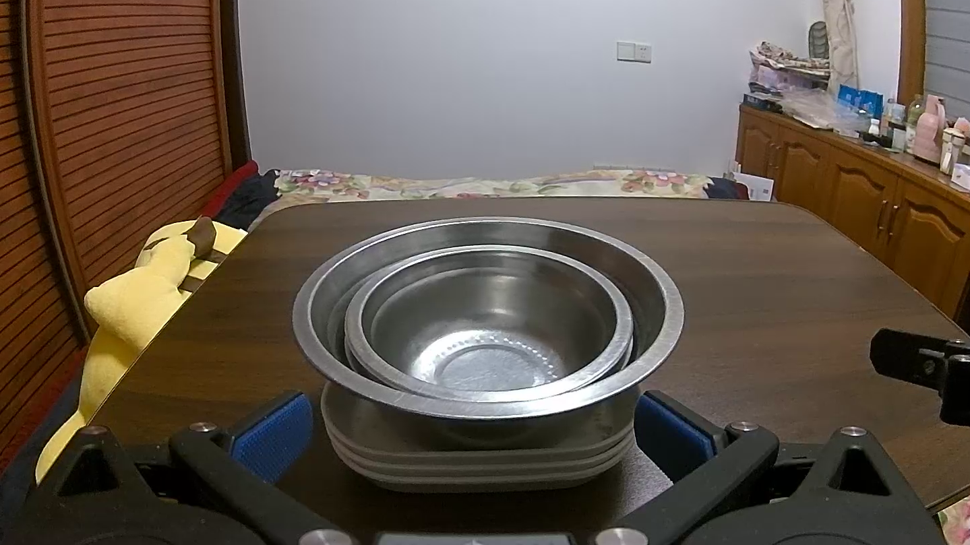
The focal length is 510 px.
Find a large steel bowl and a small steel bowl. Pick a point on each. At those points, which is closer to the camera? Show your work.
Large steel bowl: pixel (321, 302), depth ≈ 22.1 cm
Small steel bowl: pixel (482, 321), depth ≈ 26.1 cm
Compare the depths: 22.1 < 26.1
Closer: large steel bowl
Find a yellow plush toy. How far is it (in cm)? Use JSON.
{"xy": [134, 302], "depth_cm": 46.2}
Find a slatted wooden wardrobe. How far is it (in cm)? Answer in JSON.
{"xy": [85, 71], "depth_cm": 63.8}
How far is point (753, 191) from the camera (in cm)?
201.9
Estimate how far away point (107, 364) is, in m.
0.443
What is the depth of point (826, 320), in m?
0.327
